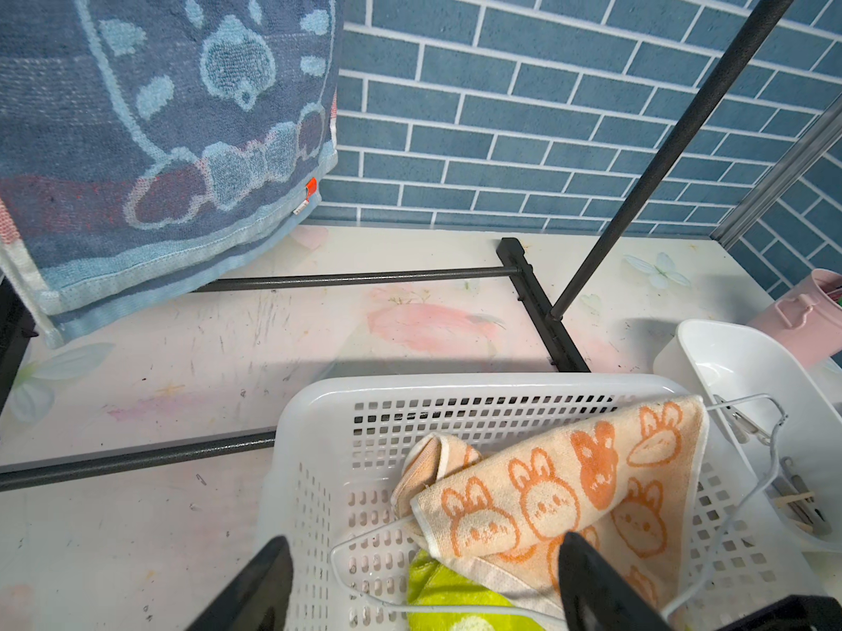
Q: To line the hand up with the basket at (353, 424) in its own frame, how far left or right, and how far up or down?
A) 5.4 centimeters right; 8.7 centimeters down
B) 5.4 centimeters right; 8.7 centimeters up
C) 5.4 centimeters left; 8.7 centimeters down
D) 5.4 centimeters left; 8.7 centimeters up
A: C
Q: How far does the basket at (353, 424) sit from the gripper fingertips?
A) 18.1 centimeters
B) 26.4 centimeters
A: A
